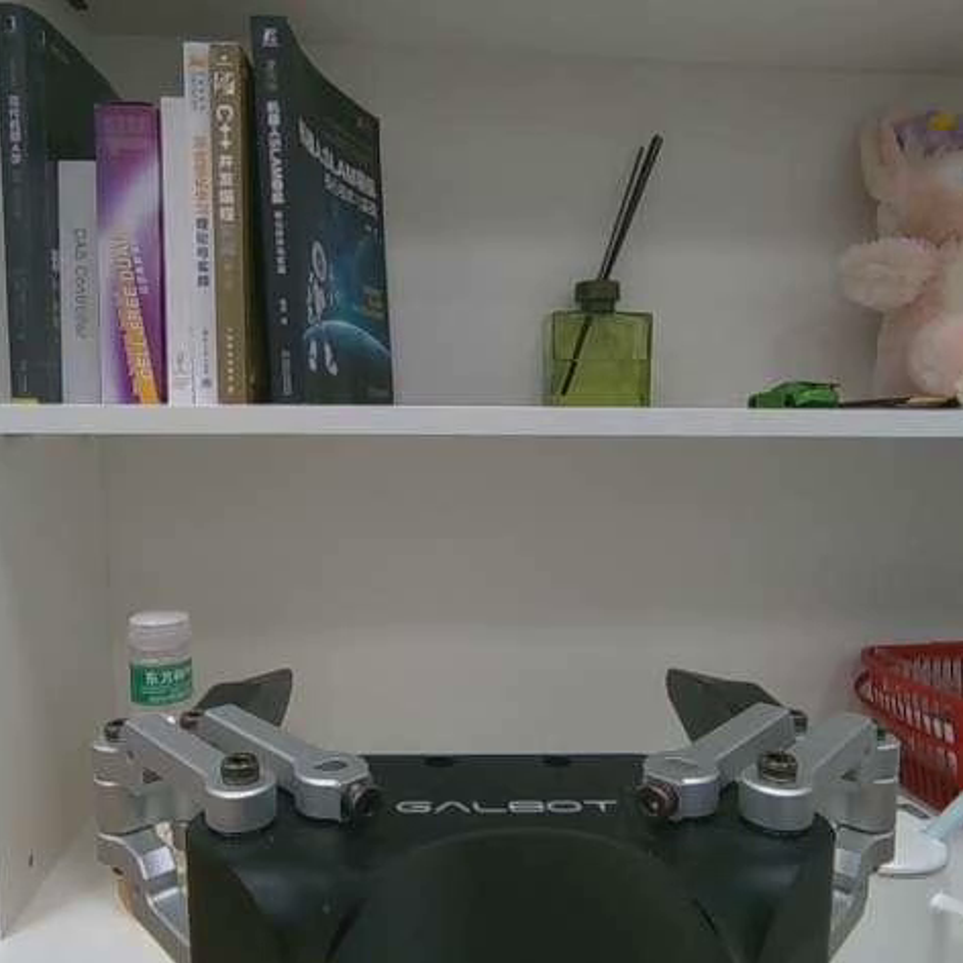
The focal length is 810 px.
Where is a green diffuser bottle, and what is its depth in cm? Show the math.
Position in the image: (596, 345)
Edges: (547, 342), (651, 342)
Span in pixels = 651 - 547 = 104 px
True span ~ 9.3 cm
Distance from the camera = focal length * true span / span in pixels = 810 * 9.3 / 104 = 72.4 cm
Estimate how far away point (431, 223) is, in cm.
72.8
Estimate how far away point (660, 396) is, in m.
0.757
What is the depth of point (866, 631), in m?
0.806
